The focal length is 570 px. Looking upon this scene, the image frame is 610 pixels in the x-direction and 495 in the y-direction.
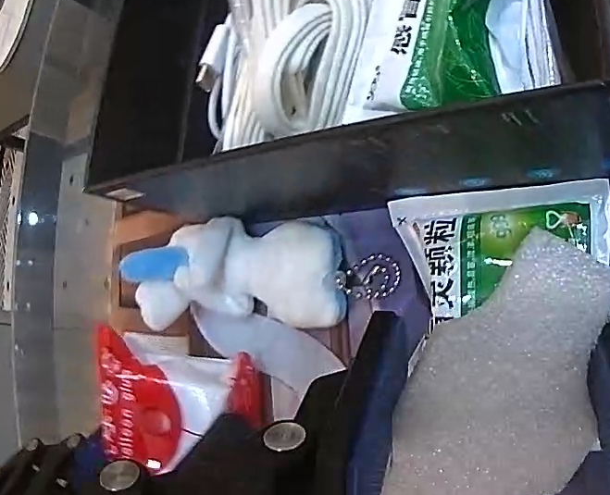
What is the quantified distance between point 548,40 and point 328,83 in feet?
0.232

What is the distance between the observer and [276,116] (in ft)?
0.561

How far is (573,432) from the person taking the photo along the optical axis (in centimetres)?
9.4

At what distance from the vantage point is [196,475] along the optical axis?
86mm

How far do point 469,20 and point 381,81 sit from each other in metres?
0.041

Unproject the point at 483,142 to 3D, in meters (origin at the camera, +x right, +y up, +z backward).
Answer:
(0.041, 0.024, -0.125)

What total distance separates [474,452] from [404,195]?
0.095 m

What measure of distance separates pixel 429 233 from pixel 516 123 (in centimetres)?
6.6

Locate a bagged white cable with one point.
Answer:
(282,13)

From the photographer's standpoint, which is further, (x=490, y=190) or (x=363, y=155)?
(x=490, y=190)

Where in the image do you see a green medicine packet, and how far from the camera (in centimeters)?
[458, 13], 13.1 centimeters

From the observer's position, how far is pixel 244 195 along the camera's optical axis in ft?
0.601

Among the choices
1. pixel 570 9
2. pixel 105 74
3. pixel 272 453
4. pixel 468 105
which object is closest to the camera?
pixel 272 453

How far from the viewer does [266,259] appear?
204 millimetres

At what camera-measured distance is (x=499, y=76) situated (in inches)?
5.34

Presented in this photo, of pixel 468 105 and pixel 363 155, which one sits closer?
pixel 468 105

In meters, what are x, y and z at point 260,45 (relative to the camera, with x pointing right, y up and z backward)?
(-0.016, 0.061, -0.168)

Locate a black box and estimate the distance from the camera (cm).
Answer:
[375, 156], 14.0 cm

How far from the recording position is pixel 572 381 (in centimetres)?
9.5

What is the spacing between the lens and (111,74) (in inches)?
7.92
